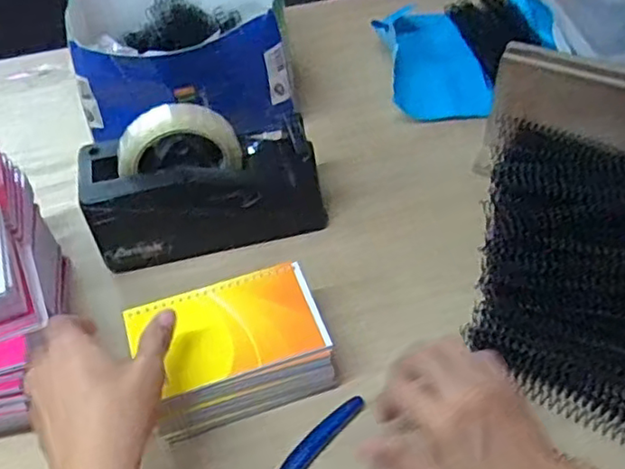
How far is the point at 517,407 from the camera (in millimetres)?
400

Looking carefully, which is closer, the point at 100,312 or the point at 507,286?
the point at 507,286

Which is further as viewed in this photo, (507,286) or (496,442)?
(507,286)

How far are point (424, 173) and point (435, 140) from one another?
0.186ft

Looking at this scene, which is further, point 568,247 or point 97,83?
point 97,83

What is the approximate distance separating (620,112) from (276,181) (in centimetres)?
32.8

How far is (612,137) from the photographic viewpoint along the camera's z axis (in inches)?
24.03

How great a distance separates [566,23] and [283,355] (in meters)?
0.540

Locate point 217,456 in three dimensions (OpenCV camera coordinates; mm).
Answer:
(-72, 166, 473)

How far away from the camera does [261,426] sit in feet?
1.620

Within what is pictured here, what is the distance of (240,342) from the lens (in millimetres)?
462

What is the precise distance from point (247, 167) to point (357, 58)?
0.318m

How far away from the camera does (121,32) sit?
30.39 inches

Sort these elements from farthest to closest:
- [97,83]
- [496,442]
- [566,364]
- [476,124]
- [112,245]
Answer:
[476,124], [97,83], [112,245], [566,364], [496,442]

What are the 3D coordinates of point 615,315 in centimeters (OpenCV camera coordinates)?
(23.6, 6.3, 50.0)

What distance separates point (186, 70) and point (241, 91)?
6.4 centimetres

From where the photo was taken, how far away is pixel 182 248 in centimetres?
58.0

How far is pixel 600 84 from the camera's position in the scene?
595 mm

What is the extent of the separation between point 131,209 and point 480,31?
55.5cm

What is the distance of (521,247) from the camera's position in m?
0.522

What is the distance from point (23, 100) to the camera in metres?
0.816

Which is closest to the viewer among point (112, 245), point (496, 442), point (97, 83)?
point (496, 442)

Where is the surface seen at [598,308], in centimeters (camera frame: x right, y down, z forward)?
(22.4, 5.8, 50.3)
